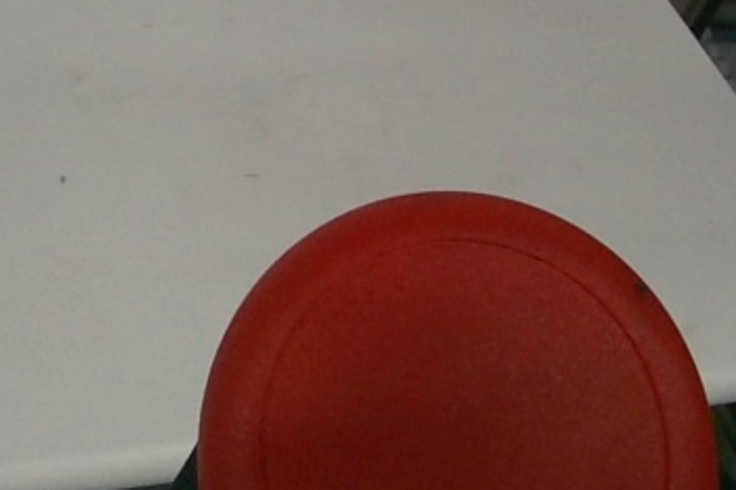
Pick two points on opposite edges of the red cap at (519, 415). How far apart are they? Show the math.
Real size: about 3.8 cm
Edges: (202, 415), (709, 415)
Apparent size = 709 - 202 = 507 px
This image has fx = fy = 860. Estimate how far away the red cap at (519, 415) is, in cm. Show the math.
Depth = focal length * real size / apparent size = 860 * 3.8 / 507 = 6.4 cm
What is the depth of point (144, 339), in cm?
39.7
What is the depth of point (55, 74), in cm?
50.0
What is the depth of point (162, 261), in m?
0.428
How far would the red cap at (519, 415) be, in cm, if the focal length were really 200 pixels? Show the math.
Depth = focal length * real size / apparent size = 200 * 3.8 / 507 = 1.5 cm
